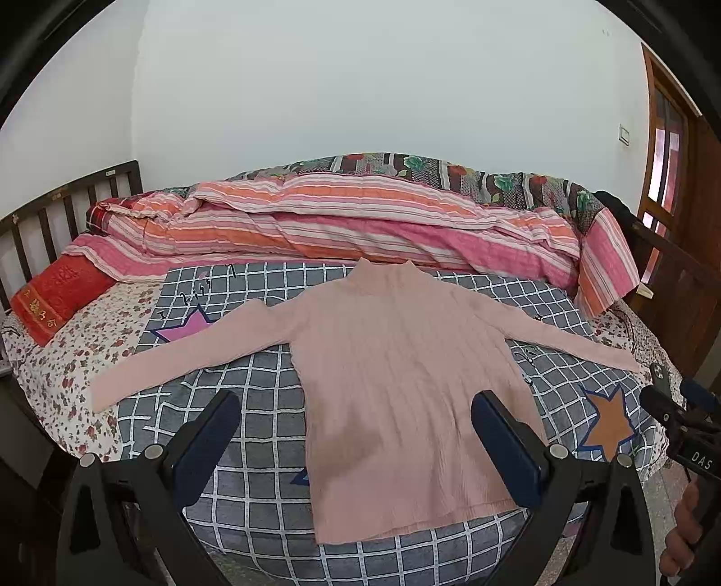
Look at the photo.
How much distance separates the camera from the point at 236,235? A rough figure will do. 629 mm
Find the real distance, not the image one, between the point at 236,235 and the point at 485,156. A rough figure will do. 775 mm
Distance of the point at 276,505 from camera < 100 mm? no
Looking at this photo, what's the depth of the point at 521,500? A rough figure will do. 61 mm
Using depth, how far is the point at 364,272 from the point at 276,505? A rough figure will do. 451 mm
